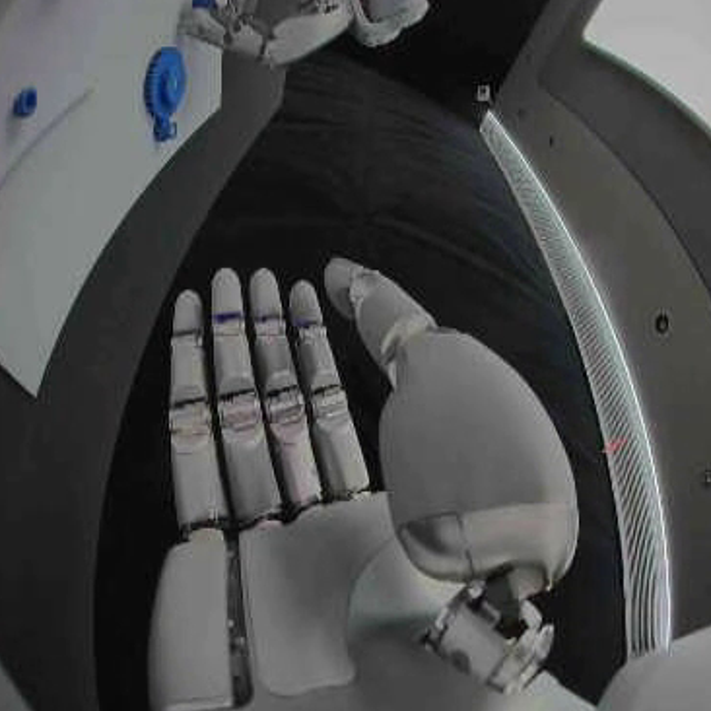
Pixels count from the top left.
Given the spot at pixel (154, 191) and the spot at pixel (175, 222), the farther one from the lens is the spot at pixel (175, 222).
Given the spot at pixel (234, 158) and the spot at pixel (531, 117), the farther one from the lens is the spot at pixel (531, 117).
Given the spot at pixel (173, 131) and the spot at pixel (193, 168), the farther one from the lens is the spot at pixel (193, 168).
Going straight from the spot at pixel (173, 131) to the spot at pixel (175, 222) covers 11.7 centimeters.
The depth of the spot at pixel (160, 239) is 26.5 centimeters.
